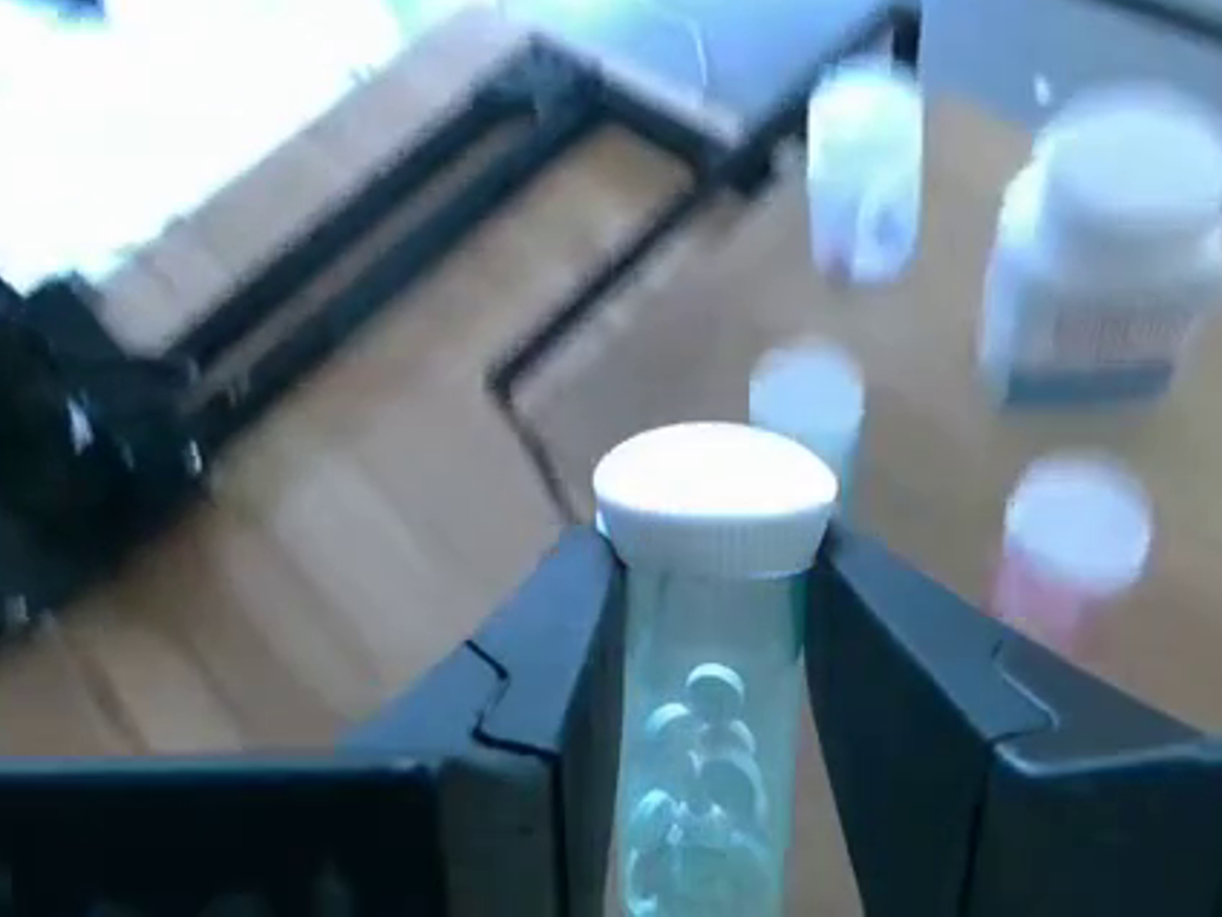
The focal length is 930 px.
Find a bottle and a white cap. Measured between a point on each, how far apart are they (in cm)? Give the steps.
Bottle: pixel (1108, 258), depth ≈ 20.7 cm
White cap: pixel (716, 494), depth ≈ 9.9 cm
Difference in the image plane ≈ 10.6 cm
Depth difference = 20.7 − 9.9 = 10.8 cm
Straight-line distance = √(difference in the image plane² + depth difference²) = √(10.6² + 10.8²) = 15.1 cm
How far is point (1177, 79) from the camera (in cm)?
156.0
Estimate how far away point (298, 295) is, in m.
0.54
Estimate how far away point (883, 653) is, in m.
0.08
